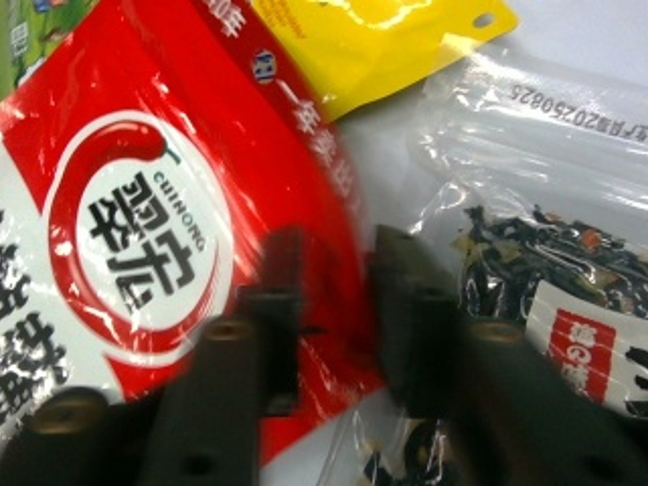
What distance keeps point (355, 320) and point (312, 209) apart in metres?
0.03

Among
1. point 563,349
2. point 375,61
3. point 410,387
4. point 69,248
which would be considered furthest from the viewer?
point 375,61

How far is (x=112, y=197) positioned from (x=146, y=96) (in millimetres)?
34

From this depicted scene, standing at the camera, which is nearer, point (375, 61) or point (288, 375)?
point (288, 375)

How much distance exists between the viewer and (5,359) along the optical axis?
0.412ft

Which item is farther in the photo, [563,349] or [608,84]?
[608,84]

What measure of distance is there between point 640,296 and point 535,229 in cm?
3.0

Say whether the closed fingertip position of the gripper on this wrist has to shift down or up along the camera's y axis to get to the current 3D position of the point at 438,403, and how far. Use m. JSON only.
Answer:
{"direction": "down", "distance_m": 0.022}

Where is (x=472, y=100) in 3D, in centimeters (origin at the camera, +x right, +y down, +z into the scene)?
(5.5, -5.3, 16.6)

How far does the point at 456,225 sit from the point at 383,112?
54 mm

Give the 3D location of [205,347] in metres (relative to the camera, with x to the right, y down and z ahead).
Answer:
(-0.018, 0.016, 0.067)

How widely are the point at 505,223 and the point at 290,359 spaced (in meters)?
0.09

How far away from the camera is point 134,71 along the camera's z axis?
0.449ft

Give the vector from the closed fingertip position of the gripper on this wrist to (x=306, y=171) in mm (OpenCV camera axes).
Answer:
(-5, -23, -13)

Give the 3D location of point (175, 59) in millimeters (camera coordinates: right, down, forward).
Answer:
(-46, -56, 132)

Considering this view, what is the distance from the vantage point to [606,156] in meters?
0.15

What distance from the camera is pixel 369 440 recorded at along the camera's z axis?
126 mm

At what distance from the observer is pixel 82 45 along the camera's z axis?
14.6 centimetres

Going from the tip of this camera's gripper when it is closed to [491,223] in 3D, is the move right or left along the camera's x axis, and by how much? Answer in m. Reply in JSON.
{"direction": "right", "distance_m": 0.050}

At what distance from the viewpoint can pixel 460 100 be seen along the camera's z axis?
16.7cm

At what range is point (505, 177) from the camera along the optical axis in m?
0.15

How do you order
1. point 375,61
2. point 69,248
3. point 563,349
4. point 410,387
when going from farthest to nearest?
point 375,61 → point 69,248 → point 563,349 → point 410,387

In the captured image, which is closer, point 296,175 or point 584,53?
point 296,175

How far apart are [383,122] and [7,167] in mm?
135

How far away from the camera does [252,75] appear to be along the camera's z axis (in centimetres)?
11.0

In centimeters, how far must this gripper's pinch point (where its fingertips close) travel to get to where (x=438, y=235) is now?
4.9

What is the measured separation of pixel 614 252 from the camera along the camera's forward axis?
0.13m
